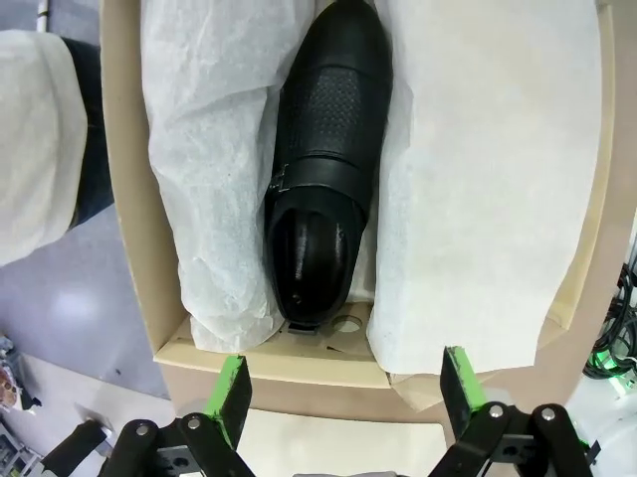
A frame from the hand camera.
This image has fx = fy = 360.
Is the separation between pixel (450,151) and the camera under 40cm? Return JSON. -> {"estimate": true}
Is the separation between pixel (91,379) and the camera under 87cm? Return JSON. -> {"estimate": false}
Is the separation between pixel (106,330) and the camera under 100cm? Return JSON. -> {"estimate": false}
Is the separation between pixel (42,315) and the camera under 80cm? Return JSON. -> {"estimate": false}
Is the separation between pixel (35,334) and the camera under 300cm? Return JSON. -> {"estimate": true}
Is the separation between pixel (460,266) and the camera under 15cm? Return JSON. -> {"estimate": false}
